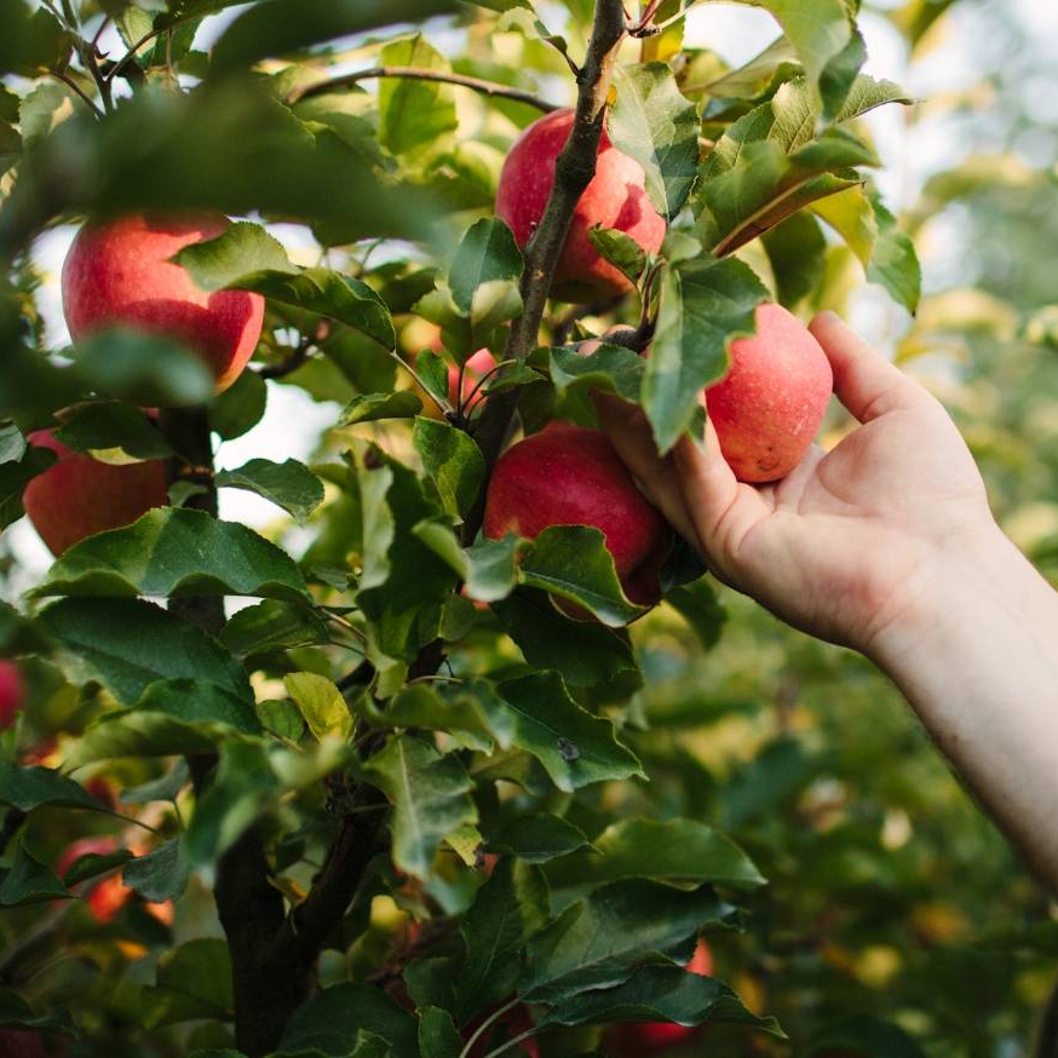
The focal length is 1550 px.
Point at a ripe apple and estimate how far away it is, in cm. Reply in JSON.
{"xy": [159, 289], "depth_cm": 57.9}
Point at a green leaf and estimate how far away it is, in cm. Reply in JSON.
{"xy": [177, 562], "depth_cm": 52.9}
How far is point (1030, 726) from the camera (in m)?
0.582
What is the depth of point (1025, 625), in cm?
60.9
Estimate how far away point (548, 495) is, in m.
0.576
